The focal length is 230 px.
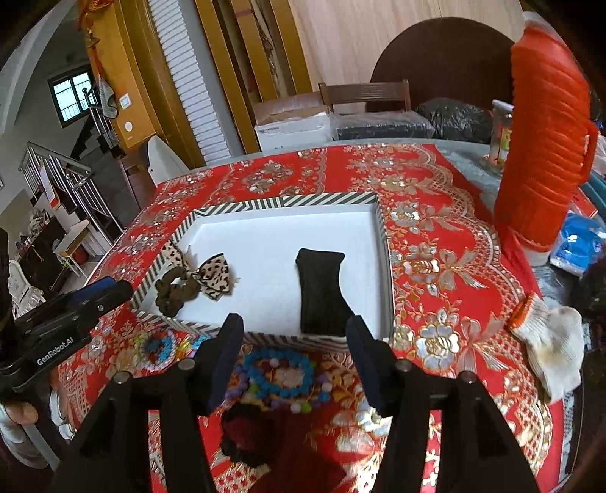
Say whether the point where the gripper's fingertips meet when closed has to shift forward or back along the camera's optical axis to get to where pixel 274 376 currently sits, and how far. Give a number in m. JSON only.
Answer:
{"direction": "forward", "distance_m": 0.074}

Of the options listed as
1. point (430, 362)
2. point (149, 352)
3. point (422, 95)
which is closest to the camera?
point (430, 362)

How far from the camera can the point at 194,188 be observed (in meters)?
0.597

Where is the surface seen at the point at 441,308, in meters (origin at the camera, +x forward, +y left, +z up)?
(0.207, -0.159, -0.052)

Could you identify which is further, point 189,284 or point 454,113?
point 454,113

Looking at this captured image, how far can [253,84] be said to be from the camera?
98.1cm

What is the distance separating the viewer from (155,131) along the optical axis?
99.0 cm

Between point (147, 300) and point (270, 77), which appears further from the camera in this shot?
point (270, 77)

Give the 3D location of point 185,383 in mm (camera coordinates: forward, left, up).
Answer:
(65, 37, -42)

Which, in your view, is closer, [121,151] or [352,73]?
[352,73]

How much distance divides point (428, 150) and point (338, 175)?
27.0 cm

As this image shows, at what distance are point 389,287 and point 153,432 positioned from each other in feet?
0.989

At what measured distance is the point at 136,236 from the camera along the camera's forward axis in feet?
1.637

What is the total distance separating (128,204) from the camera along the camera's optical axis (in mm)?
2231

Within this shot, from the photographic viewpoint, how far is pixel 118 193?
2.250 m

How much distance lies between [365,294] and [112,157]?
395.7cm

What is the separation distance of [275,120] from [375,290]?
0.792 metres

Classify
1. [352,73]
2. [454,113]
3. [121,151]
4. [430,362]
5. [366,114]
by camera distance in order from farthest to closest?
[121,151]
[352,73]
[366,114]
[454,113]
[430,362]

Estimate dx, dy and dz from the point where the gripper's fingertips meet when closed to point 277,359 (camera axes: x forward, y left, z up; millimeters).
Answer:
(78, 16, -59)

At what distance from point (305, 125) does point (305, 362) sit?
69.9 cm

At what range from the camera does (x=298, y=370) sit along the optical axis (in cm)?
20.1

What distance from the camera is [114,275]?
15.74 inches

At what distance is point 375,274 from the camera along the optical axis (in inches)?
10.22

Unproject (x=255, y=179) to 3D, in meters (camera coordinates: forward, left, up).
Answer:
(0.527, 0.088, 0.190)

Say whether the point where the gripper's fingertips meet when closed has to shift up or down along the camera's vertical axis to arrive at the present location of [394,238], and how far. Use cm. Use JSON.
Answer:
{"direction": "up", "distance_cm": 6.5}

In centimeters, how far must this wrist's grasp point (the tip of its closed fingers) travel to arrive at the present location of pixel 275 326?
12.0

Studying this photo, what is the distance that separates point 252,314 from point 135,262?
0.330 m
